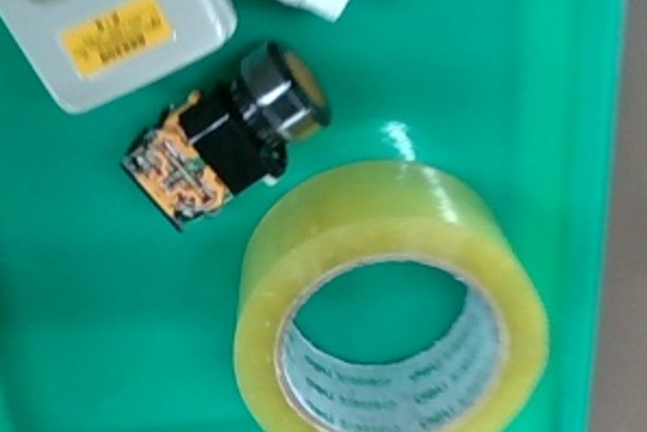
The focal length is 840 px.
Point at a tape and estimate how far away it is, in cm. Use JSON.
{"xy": [413, 413], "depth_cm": 32.8}
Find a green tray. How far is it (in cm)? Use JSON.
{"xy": [22, 272], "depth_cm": 32.7}
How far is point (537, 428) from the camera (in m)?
0.358
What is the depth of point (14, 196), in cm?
31.3
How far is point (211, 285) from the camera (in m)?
0.336
